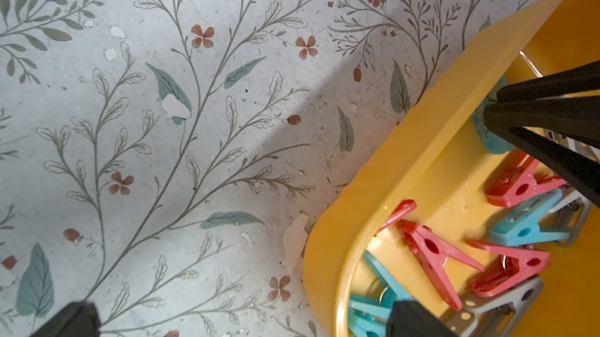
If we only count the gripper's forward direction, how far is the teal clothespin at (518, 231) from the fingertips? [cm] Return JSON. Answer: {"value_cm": 9.2}
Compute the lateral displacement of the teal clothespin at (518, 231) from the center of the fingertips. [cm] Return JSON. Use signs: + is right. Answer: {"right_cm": 16.1}
